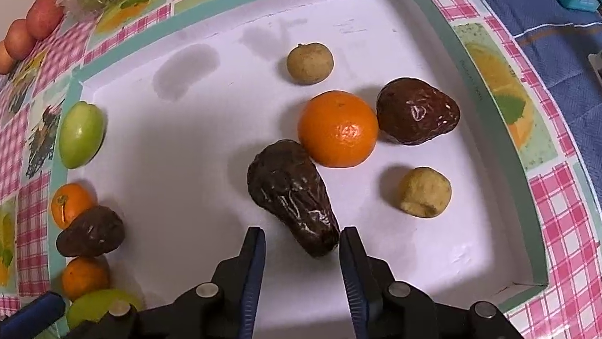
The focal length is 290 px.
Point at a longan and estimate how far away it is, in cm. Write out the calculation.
Position in the image: (309, 63)
Endpoints: (286, 66), (333, 61)
Span in the image = √((333 - 286)² + (66 - 61)²) = 47 px
Physical span ≈ 2.7 cm
Depth = focal length · physical span / span in the image = 290 · 2.7 / 47 = 16.7 cm
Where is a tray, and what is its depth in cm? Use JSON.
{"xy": [488, 102], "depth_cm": 12.3}
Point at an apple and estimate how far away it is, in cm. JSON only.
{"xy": [80, 135], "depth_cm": 16.7}
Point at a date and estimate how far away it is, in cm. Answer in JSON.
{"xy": [91, 231], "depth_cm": 13.7}
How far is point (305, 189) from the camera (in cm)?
11.9
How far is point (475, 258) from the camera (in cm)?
12.2
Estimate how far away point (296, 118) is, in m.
0.166
